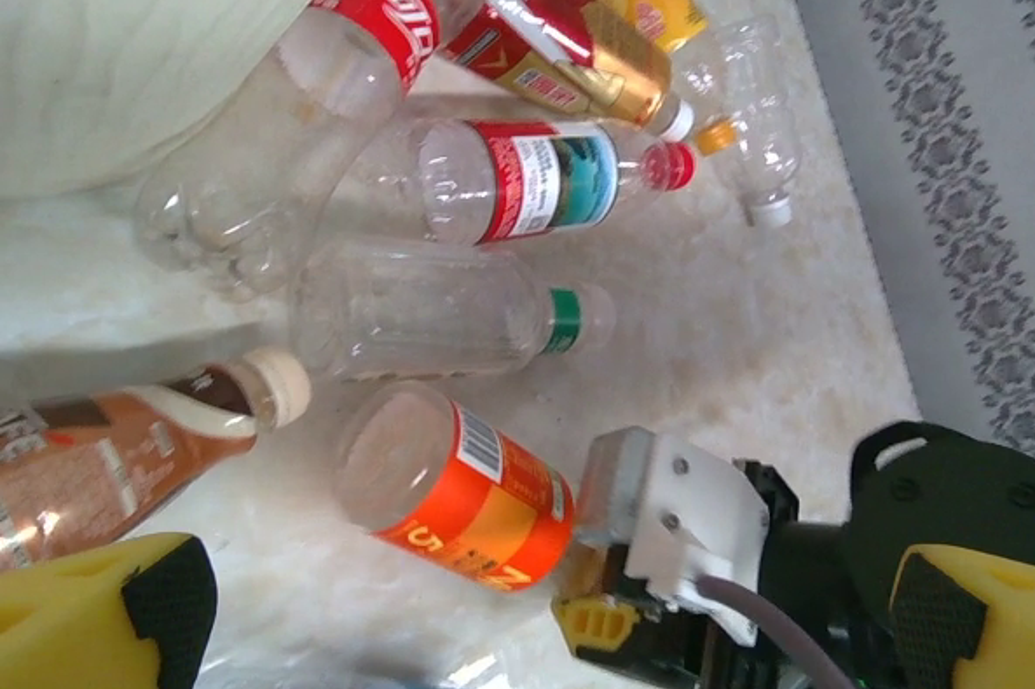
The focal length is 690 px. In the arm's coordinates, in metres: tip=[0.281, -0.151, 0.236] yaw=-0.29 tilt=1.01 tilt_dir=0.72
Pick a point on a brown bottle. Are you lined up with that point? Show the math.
Brown bottle: at (91, 461)
Going straight down, the gripper lands at: (164, 568)
Gap right in the picture: about -0.036 m
Gap up in the picture: about 0.030 m
Picture right, in the arm's axes = (cos(yaw), sin(yaw)) = (cos(-0.29), sin(-0.29)) = (0.958, -0.286)
Picture up, in the arm's axes = (-sin(yaw), cos(yaw)) = (0.286, 0.958)
Move = gap right * picture right + gap up * picture up = -0.036 * (0.958, -0.286) + 0.030 * (0.286, 0.958) = (-0.026, 0.039) m
New position = tip + move = (0.281, -0.151) + (-0.026, 0.039) = (0.255, -0.112) m
Length of the move = sqrt((-0.026)^2 + 0.039^2) = 0.047 m
Lined up (within 0.02 m)? 0.047 >= 0.02, so no
